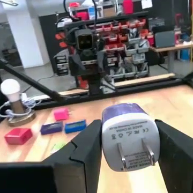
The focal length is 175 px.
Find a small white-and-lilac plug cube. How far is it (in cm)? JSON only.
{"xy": [129, 136], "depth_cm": 8.7}
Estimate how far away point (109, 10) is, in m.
2.124
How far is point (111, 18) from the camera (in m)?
2.067
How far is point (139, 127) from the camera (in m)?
0.087
